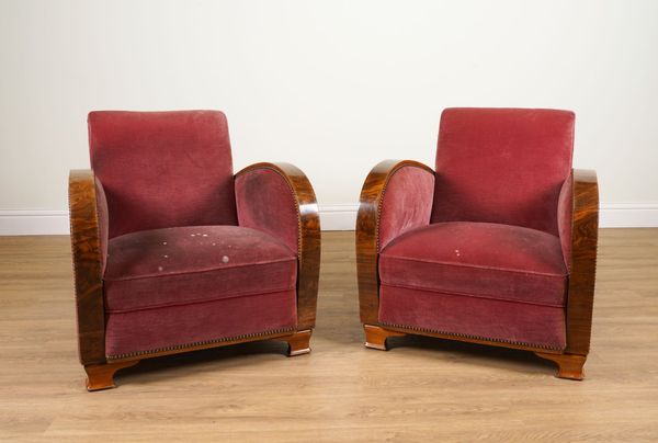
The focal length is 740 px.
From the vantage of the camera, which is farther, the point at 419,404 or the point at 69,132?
the point at 69,132

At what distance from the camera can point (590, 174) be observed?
2297 millimetres

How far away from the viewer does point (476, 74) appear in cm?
446

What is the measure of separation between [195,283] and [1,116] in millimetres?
2695

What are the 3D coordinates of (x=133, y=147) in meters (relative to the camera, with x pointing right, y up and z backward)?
(-0.71, 0.27, -2.67)

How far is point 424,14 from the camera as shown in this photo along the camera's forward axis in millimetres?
4387

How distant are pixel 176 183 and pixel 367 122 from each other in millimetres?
1990

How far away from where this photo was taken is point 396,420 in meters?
1.99

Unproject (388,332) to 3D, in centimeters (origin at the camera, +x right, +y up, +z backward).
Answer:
(20, -38, -250)

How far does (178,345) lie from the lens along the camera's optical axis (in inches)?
89.3

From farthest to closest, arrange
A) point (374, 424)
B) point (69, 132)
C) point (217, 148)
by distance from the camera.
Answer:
point (69, 132)
point (217, 148)
point (374, 424)

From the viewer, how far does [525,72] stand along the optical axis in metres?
4.46

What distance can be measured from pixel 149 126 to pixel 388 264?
1.04 meters

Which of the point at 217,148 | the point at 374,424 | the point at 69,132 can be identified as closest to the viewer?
the point at 374,424

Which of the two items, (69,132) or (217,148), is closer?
(217,148)

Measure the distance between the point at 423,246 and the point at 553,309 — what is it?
445 millimetres

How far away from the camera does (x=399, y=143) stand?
4496 mm

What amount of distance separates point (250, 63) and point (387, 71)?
82cm

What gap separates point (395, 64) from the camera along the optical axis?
4430 mm

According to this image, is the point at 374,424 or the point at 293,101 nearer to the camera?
the point at 374,424

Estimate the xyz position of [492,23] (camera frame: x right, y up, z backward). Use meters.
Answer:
(0.98, 1.19, -4.41)

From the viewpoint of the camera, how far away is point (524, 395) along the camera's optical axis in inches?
84.8

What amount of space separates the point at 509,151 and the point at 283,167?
88cm
